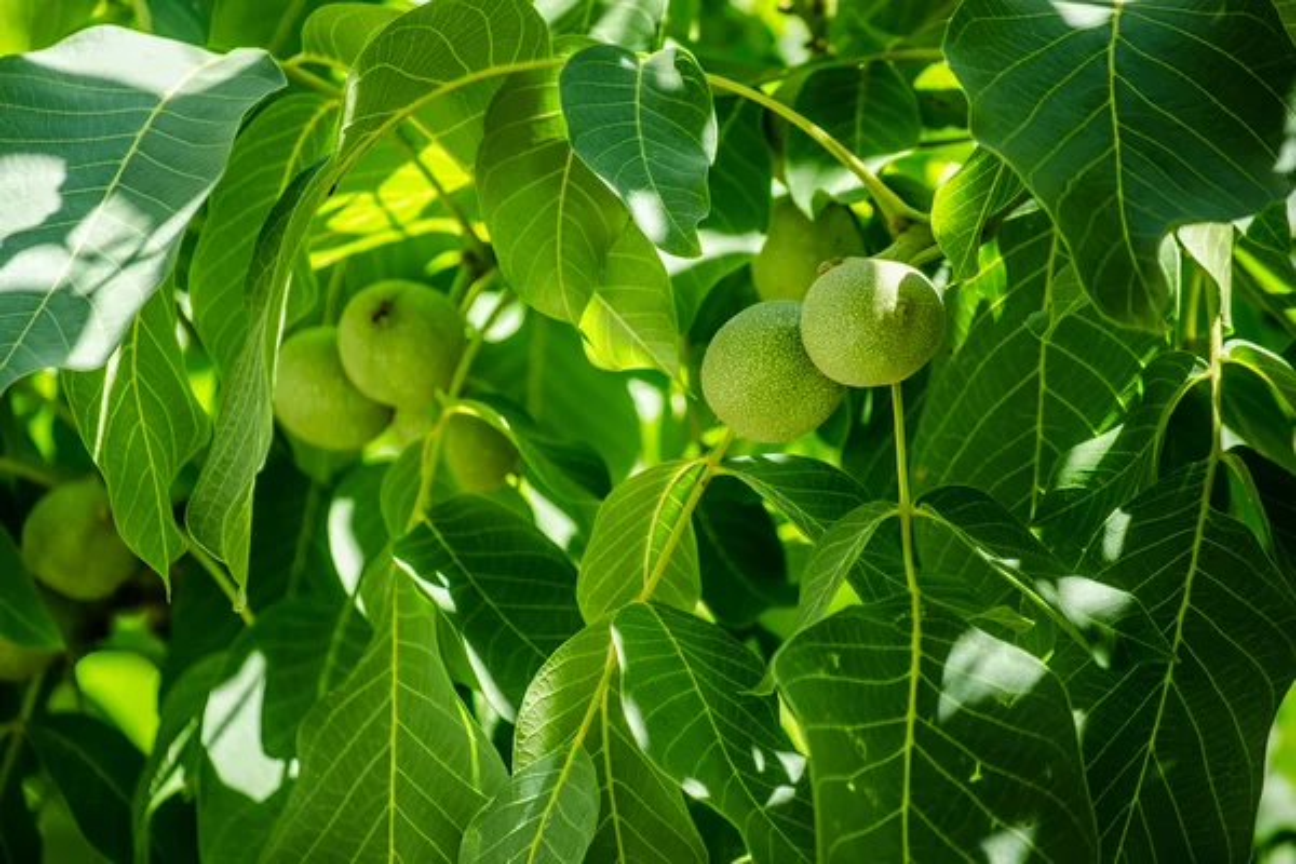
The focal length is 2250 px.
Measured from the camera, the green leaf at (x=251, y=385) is 68.6 cm away.
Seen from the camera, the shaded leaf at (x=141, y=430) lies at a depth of 74.4 cm.
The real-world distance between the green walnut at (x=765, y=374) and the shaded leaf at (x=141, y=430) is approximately 20.7 cm.
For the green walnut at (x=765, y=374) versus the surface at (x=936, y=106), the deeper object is the surface at (x=936, y=106).
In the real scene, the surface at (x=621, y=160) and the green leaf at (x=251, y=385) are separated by 13.1 cm, point to point.
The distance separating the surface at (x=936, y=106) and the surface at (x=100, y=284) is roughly 43.0 cm.
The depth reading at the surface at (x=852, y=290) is 71.2 cm.
